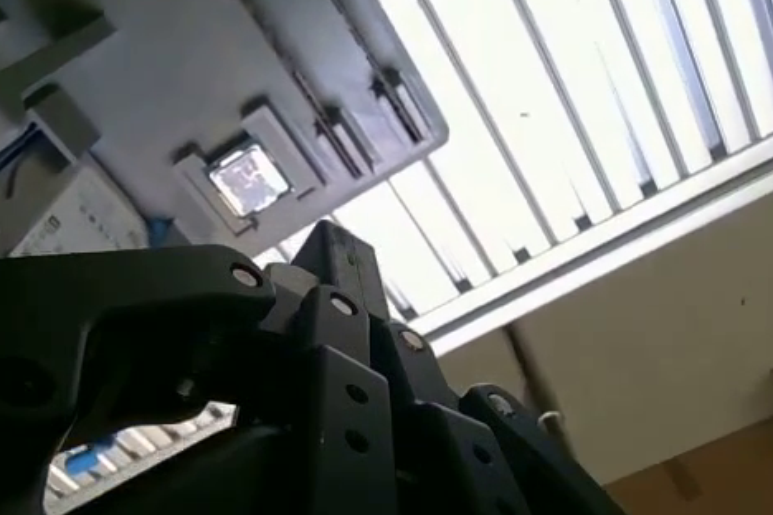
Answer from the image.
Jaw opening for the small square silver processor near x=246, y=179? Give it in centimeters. 4
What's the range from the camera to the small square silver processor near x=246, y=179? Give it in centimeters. 35
